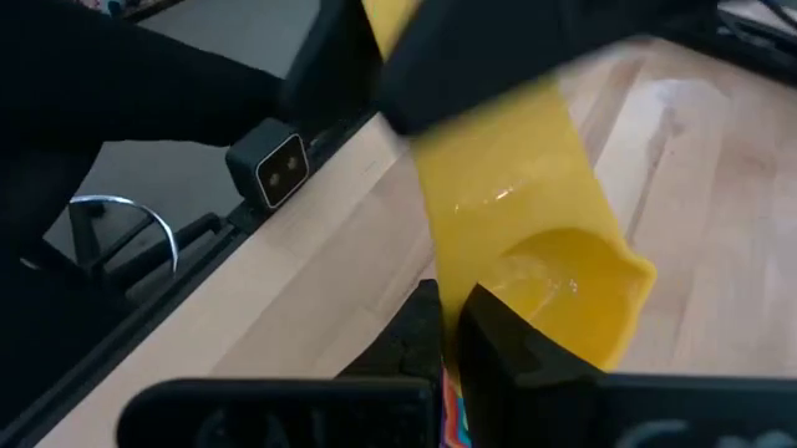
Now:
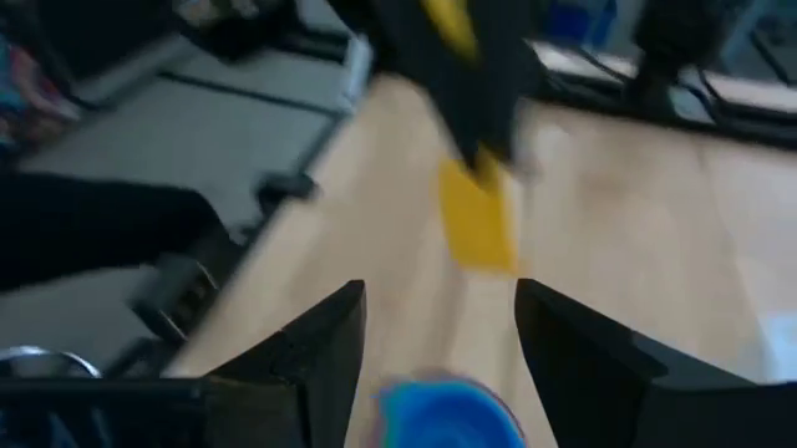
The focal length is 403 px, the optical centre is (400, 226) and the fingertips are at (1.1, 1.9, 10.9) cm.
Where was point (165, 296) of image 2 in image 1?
[259, 155]
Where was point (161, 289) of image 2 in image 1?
[256, 148]
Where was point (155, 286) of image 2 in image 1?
[251, 145]
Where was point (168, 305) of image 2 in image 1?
[261, 165]
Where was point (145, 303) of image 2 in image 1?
[239, 156]
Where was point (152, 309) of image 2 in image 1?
[245, 165]
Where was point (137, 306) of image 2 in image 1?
[231, 158]
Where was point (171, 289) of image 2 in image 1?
[266, 149]
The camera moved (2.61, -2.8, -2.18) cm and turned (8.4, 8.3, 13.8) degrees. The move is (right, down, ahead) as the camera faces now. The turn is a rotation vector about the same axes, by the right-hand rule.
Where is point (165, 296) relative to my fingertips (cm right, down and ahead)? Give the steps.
Match in image 1: (259, 155)
Lens distortion: small
Without the rotation = (259, 155) rotated by (-8.4, -8.3, -13.8) degrees = (185, 256)
Parallax in y = 256 - 296 = -40 px
Pixels from centre = 256 - 226 = 30 px
Depth = (focal length * move down - pixels from centre * move ahead) / parallax = (403 * (-2.8) - 30 * (-2.18)) / (-40) = (-1128.4 - (-65.4)) / (-40) = -1063 / (-40) = 26.6 cm
Right of the camera ~ -15.7 cm
Down from the camera ~ 4.7 cm
From the fingertips = (right, down, depth) - fingertips = (-15.7, 4.7, 26.6) - (1.1, 1.9, 10.9) = (-16.8, 2.8, 15.7) cm
Would the fingertips close on that exact spot? no
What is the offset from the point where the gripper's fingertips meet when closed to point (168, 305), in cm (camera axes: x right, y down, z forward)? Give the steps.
Match in image 1: (261, 165)
Lens distortion: small
Without the rotation = (261, 165) rotated by (-8.4, -8.3, -13.8) degrees = (189, 266)
Parallax in y = 266 - 305 = -39 px
Pixels from centre = 266 - 226 = 40 px
Depth = (focal length * move down - pixels from centre * move ahead) / parallax = (403 * (-2.8) - 40 * (-2.18)) / (-39) = (-1128.4 - (-87.2)) / (-39) = -1041.2 / (-39) = 26.7 cm
Right of the camera = (x - centre x) * depth / focal length = (168 - 400) * 26.7 / 403 = -15.4 cm
Down from the camera = (y - centre y) * depth / focal length = (305 - 226) * 26.7 / 403 = 5.2 cm
From the fingertips = (right, down, depth) - fingertips = (-15.4, 5.2, 26.7) - (1.1, 1.9, 10.9) = (-16.5, 3.3, 15.8) cm
Would the fingertips close on that exact spot? no
